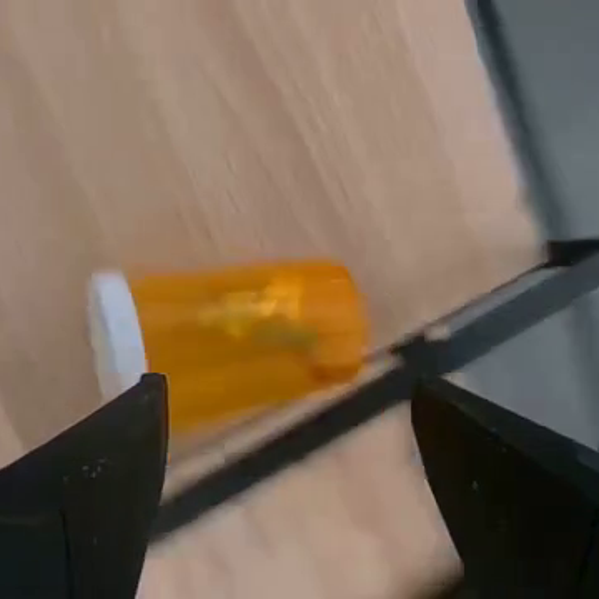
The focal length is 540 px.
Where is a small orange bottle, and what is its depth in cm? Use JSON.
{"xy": [253, 331], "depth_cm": 14.4}
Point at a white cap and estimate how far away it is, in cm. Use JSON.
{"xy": [112, 308], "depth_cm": 13.7}
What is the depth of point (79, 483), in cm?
6.4
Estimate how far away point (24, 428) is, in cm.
15.4
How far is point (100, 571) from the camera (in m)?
0.070
